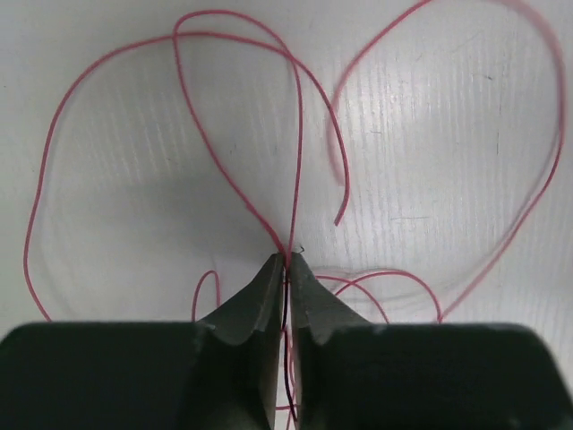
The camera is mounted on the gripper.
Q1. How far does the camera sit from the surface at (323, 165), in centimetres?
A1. 14 cm

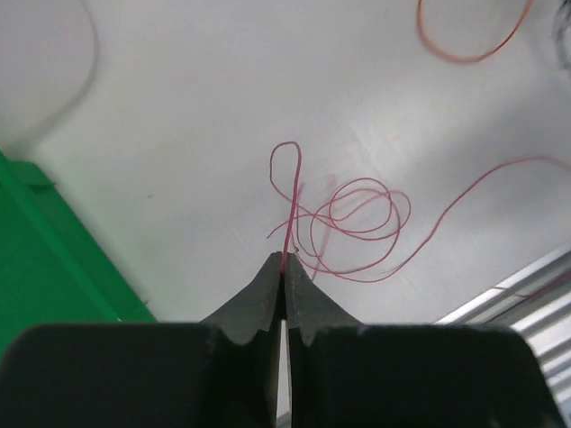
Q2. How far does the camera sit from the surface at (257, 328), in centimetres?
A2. 7 cm

